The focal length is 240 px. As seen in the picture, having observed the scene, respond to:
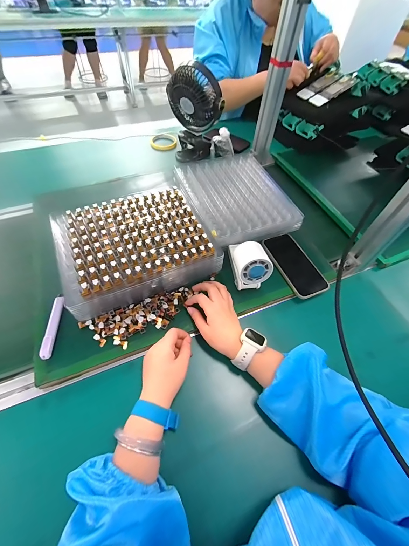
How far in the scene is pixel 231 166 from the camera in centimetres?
68.1

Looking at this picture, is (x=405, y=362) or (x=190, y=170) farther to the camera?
(x=190, y=170)

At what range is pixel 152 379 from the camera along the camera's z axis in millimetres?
356

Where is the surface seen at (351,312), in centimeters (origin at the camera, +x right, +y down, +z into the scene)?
(34.1, 9.1, 55.6)

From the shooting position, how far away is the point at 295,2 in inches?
19.25

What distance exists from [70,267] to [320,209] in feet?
2.068

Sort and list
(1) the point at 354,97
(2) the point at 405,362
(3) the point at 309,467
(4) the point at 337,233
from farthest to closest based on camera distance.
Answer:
(1) the point at 354,97, (4) the point at 337,233, (2) the point at 405,362, (3) the point at 309,467

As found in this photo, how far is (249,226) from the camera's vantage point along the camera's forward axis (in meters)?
0.542

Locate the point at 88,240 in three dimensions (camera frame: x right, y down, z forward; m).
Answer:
(-0.219, -0.061, 0.454)

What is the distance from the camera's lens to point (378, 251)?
19.37 inches

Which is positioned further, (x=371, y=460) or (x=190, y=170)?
(x=190, y=170)

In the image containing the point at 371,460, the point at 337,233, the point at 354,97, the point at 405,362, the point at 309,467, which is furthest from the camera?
the point at 354,97

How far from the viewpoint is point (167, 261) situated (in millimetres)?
435

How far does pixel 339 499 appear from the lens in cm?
32.7

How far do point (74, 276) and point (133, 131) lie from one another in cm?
248.5

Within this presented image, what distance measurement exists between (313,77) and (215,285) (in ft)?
2.939

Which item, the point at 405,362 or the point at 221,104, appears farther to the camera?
the point at 221,104

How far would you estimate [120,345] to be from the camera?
41.1 centimetres

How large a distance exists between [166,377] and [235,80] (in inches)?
41.15

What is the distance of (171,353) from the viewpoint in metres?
0.372

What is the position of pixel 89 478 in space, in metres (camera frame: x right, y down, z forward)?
(-0.135, 0.240, 0.281)

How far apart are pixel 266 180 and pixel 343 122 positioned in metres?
0.447

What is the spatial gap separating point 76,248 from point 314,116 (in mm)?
847
